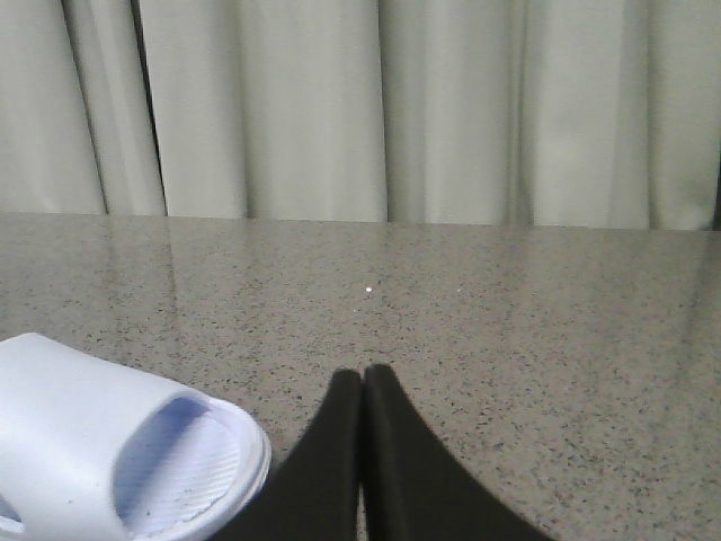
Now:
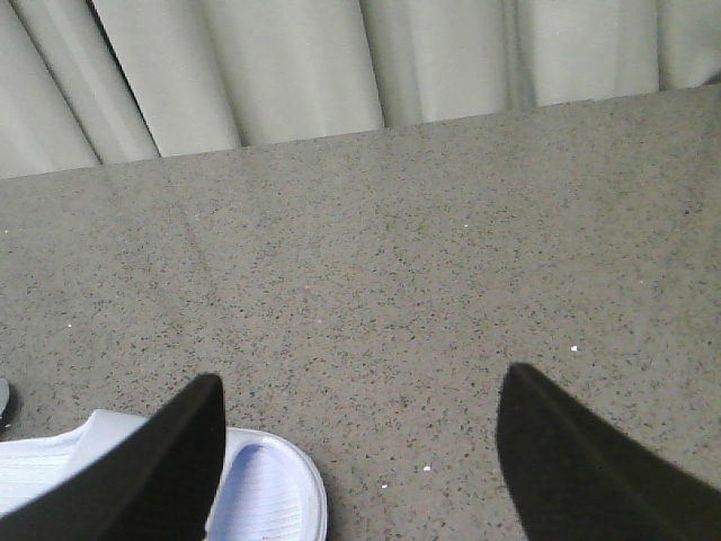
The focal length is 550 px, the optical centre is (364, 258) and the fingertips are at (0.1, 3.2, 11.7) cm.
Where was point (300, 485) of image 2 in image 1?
[242, 449]
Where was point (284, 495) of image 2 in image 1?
[222, 455]
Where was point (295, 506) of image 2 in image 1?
[232, 467]
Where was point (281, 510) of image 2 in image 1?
[214, 466]
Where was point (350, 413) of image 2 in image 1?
[312, 411]
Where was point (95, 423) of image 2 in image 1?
[23, 338]
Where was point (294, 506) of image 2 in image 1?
[231, 466]
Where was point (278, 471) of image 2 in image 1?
[221, 434]
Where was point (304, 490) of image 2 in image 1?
[244, 454]
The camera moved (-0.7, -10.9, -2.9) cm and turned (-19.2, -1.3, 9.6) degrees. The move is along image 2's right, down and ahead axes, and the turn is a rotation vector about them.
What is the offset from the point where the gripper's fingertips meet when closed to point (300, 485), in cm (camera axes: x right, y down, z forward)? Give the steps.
In image 1: (242, 449)
Lens distortion: small
Corrected for the turn = (242, 449) rotated by (19.2, 1.3, -9.6) degrees = (278, 273)
Disparity in y = 273 − 485 = -212 px
Pixels from centre = 273 − 258 = 15 px
Depth = (focal length × move down − pixels from centre × move ahead) ÷ disparity = (550 × (-10.9) − 15 × (-2.9)) ÷ (-212) = (-5995 − (-43.5)) ÷ (-212) = -5951.5 ÷ (-212) = 28.1 cm
Right of the camera = (x − centre x) × depth ÷ focal length = (300 − 364) × 28.1 ÷ 550 = -3.3 cm
Down from the camera = (y − centre y) × depth ÷ focal length = (485 − 258) × 28.1 ÷ 550 = 11.6 cm
Offset = (right, down, depth) − fingertips = (-3.3, 11.6, 28.1) − (0.1, 3.2, 11.7) = (-3.4, 8.4, 16.4) cm
If I closed now, would that point be between the fingertips? no
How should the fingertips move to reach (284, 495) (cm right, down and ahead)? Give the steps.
In image 1: (222, 455)
Lens distortion: small
Corrected for the turn = (222, 455) rotated by (19.2, 1.3, -9.6) degrees = (261, 281)
Disparity in y = 281 − 495 = -214 px
Pixels from centre = 281 − 258 = 23 px
Depth = (focal length × move down − pixels from centre × move ahead) ÷ disparity = (550 × (-10.9) − 23 × (-2.9)) ÷ (-214) = (-5995 − (-66.7)) ÷ (-214) = -5928.3 ÷ (-214) = 27.7 cm
Right of the camera = (x − centre x) × depth ÷ focal length = (284 − 364) × 27.7 ÷ 550 = -4.0 cm
Down from the camera = (y − centre y) × depth ÷ focal length = (495 − 258) × 27.7 ÷ 550 = 11.9 cm
Offset = (right, down, depth) − fingertips = (-4.0, 11.9, 27.7) − (0.1, 3.2, 11.7) = (-4.1, 8.7, 16.0) cm
If I closed now, would that point be between the fingertips? no
